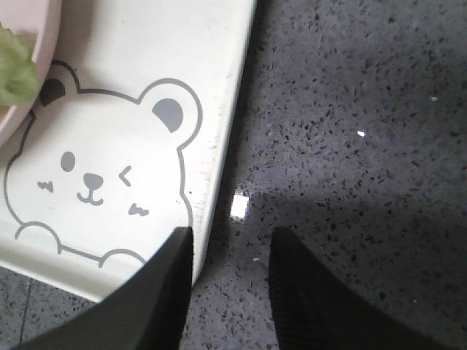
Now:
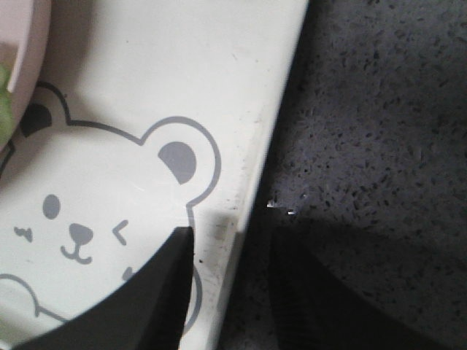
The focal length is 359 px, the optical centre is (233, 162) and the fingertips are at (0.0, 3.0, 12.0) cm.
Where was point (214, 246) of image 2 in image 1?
[200, 178]
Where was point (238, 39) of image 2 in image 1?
[210, 12]
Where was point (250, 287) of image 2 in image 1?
[230, 210]
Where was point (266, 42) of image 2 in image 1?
[233, 12]
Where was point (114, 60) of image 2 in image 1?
[113, 38]
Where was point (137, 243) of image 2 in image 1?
[139, 184]
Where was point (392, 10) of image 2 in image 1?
out of view
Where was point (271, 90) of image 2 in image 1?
[237, 50]
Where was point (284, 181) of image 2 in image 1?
[253, 124]
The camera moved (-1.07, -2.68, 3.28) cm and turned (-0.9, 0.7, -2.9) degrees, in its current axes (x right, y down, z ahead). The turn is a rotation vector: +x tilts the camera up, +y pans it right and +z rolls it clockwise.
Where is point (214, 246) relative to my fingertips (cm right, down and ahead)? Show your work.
Match in image 1: (200, 178)
Lens distortion: small
With the camera's turn undone = (200, 178) rotated by (0.9, -0.7, 2.9) degrees = (195, 171)
Disparity in y = 171 - 246 = -75 px
Pixels from centre = 171 - 162 = 9 px
Depth = (focal length * move down - pixels from centre * move ahead) / disparity = (359 * (-2.68) - 9 * 3.28) / (-75) = (-962.12 - 29.52) / (-75) = -991.64 / (-75) = 13.2 cm
Right of the camera = (x - centre x) * depth / focal length = (214 - 233) * 13.2 / 359 = -0.7 cm
Down from the camera = (y - centre y) * depth / focal length = (246 - 162) * 13.2 / 359 = 3.1 cm
From the fingertips = (right, down, depth) - fingertips = (-0.7, 3.1, 13.2) - (0.0, 3.0, 12.0) = (-0.7, 0.1, 1.2) cm
Between the fingers? maybe
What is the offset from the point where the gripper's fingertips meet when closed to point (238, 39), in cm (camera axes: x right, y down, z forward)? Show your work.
Match in image 1: (210, 12)
Lens distortion: small
With the camera's turn undone = (210, 12) rotated by (0.9, -0.7, 2.9) degrees = (213, 4)
Disparity in y = 4 - 39 = -35 px
Pixels from centre = 4 - 162 = -158 px
Depth = (focal length * move down - pixels from centre * move ahead) / disparity = (359 * (-2.68) - (-158) * 3.28) / (-35) = (-962.12 - (-518.24)) / (-35) = -443.88 / (-35) = 12.7 cm
Right of the camera = (x - centre x) * depth / focal length = (238 - 233) * 12.7 / 359 = 0.2 cm
Down from the camera = (y - centre y) * depth / focal length = (39 - 162) * 12.7 / 359 = -4.4 cm
From the fingertips = (right, down, depth) - fingertips = (0.2, -4.4, 12.7) - (0.0, 3.0, 12.0) = (0.2, -7.4, 0.7) cm
Between the fingers? no
